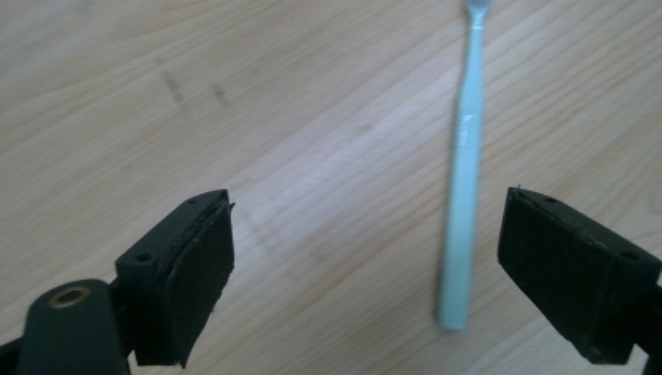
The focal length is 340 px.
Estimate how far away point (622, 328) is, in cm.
6.7
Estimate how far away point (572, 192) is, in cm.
16.2
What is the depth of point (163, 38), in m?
0.19
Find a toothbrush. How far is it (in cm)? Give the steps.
Position in the image: (462, 194)
Edge pixels: (450, 163), (478, 166)
Size in the image = √((478 - 450)² + (166 - 163)²) = 28 px
True size ≈ 1.3 cm
Distance from the camera = focal length · true size / size in the image = 340 · 1.3 / 28 = 15.8 cm
